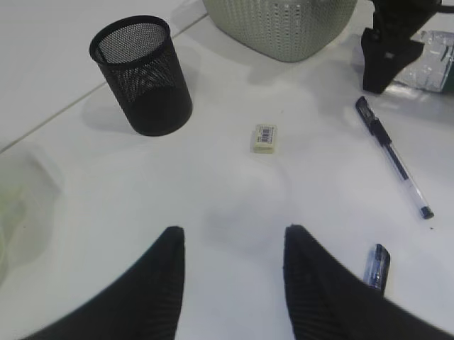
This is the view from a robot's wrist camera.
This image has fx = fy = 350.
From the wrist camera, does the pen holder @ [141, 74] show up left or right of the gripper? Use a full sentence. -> To bring the tool in line with the pen holder, nudge it left.
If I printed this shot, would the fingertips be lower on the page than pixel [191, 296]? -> No.
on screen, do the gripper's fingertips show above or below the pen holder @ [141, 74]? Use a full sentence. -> In the picture, the gripper's fingertips are below the pen holder @ [141, 74].
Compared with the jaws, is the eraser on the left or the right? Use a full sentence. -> In this image, the eraser sits on the gripper's right.
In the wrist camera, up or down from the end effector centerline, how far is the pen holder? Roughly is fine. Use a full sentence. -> The gripper's vertical error to the pen holder, expressed in its own frame, is 3 cm up.
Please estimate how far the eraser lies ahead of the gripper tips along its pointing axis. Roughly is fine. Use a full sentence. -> Ignoring sideways offset, the eraser is ahead of the fingertips along the gripper's pointing direction by 25 cm.
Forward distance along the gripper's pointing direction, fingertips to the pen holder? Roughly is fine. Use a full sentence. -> Along the tool axis, the pen holder sits beyond the tool tip by 25 cm.
